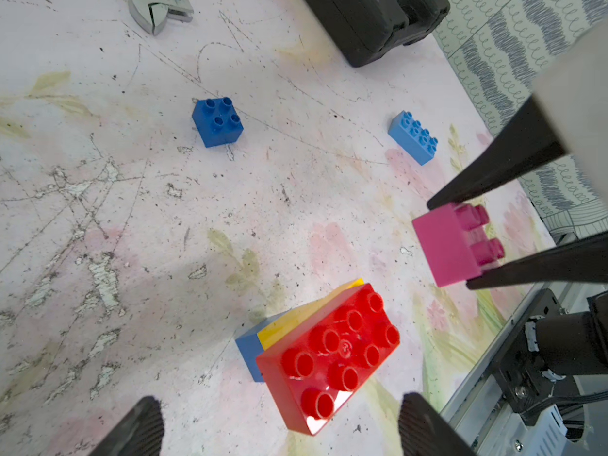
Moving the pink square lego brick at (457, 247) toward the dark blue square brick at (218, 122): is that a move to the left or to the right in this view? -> left
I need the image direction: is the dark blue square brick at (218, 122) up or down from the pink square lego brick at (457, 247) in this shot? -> up
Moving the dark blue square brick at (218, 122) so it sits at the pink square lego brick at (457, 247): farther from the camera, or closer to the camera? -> closer
